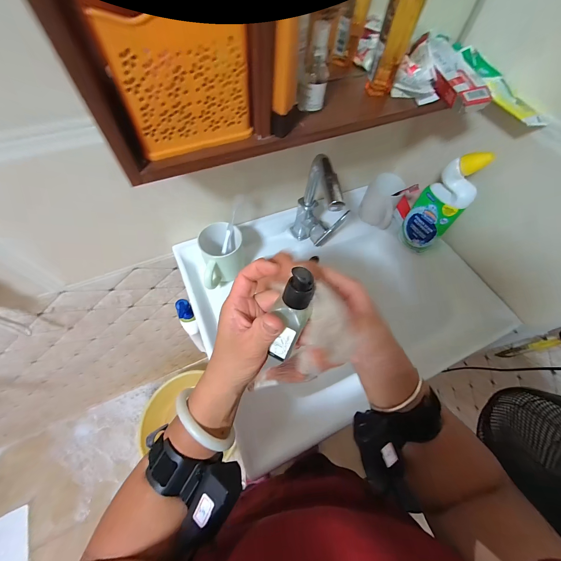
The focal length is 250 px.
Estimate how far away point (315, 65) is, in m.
0.303
